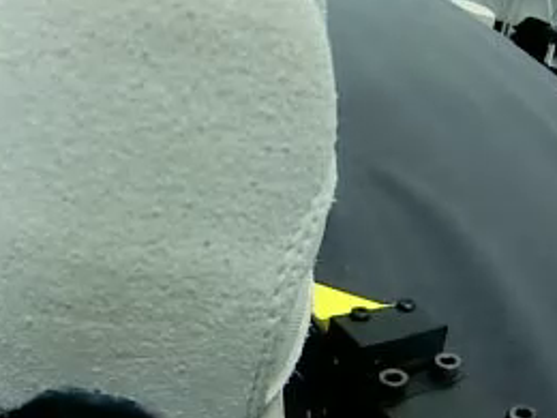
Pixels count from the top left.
Operator: Which sits further from the lens, pixel (459, 391) or pixel (500, 200)?
Robot: pixel (500, 200)
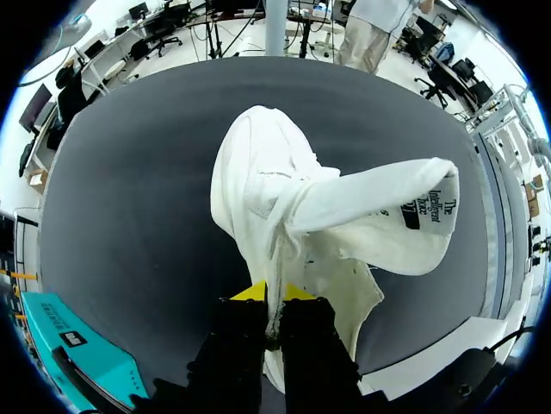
Operator: Which sits further from the lens, pixel (223, 128) or pixel (165, 285)?
Robot: pixel (223, 128)
